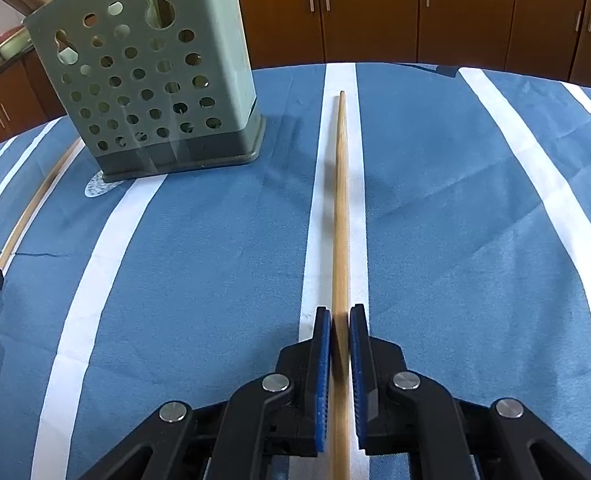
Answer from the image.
* **farther item, pixel (x=74, y=270) vs pixel (x=390, y=320):** pixel (x=74, y=270)
* **viewer distance to pixel (x=268, y=276) (centimetres):** 15.2
* **pixel (x=83, y=95) depth (from camera) (centimetres):** 17.1
* **depth at pixel (x=555, y=139) (centimetres):** 18.9
* **straight-line distance pixel (x=390, y=320) to pixel (x=74, y=270) (centimetres):** 18.4
* **farthest of pixel (x=292, y=297) and pixel (x=95, y=100):** pixel (x=95, y=100)
